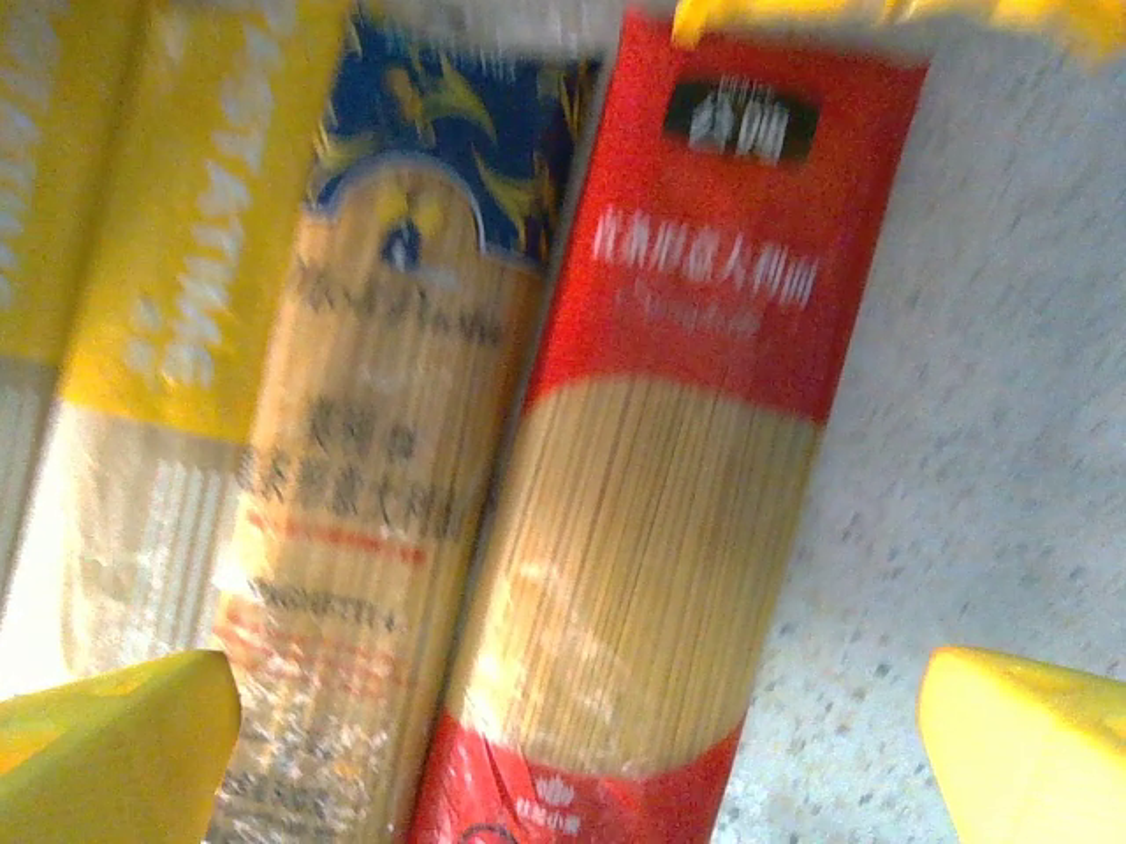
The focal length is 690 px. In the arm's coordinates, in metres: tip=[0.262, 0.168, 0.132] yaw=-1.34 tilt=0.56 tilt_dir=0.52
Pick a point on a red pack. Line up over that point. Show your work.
Red pack: pixel (745, 162)
Spot straight below the gripper: (635, 582)
Gap right in the picture ≈ 0.032 m
Gap up in the picture ≈ 0.113 m
Picture right, in the arm's axes = (cos(yaw), sin(yaw)) = (cos(-1.34), sin(-1.34)) = (0.229, -0.973)
Picture up, in the arm's axes = (-sin(yaw), cos(yaw)) = (0.973, 0.229)
Move = gap right * picture right + gap up * picture up = 0.032 * (0.229, -0.973) + 0.113 * (0.973, 0.229) = (0.117, -0.005) m
New position = tip + move = (0.262, 0.168) + (0.117, -0.005) = (0.379, 0.163) m
Length of the move = sqrt(0.117^2 + (-0.005)^2) = 0.117 m
Lined up before moving (within 0.02 m)? 0.117 >= 0.02, so no
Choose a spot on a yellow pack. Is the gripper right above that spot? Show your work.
Yellow pack: pixel (233, 80)
Spot straight below the gripper: (635, 582)
Gap right in the picture ≈ -0.125 m
Gap up in the picture ≈ 0.156 m
Picture right, in the arm's axes = (cos(yaw), sin(yaw)) = (cos(-1.34), sin(-1.34)) = (0.229, -0.973)
Picture up, in the arm's axes = (-sin(yaw), cos(yaw)) = (0.973, 0.229)
Move = gap right * picture right + gap up * picture up = -0.125 * (0.229, -0.973) + 0.156 * (0.973, 0.229) = (0.123, 0.157) m
New position = tip + move = (0.262, 0.168) + (0.123, 0.157) = (0.385, 0.325) m
Length of the move = sqrt(0.123^2 + 0.157^2) = 0.199 m
Lined up (within 0.02 m)? 0.199 >= 0.02, so no
